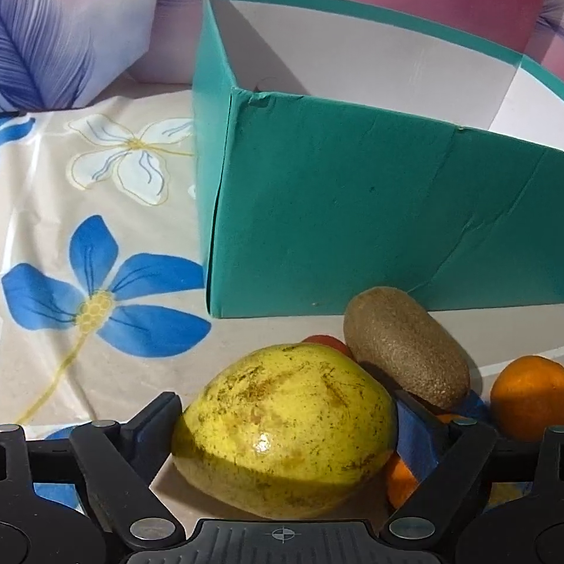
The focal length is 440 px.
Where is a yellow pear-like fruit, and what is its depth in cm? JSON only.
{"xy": [281, 442], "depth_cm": 10.7}
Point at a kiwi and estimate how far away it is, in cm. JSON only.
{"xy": [404, 354], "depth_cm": 16.3}
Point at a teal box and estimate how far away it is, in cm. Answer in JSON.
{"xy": [399, 219], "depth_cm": 16.5}
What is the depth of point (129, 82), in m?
0.332
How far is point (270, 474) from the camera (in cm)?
10.6
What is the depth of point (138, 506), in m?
0.066
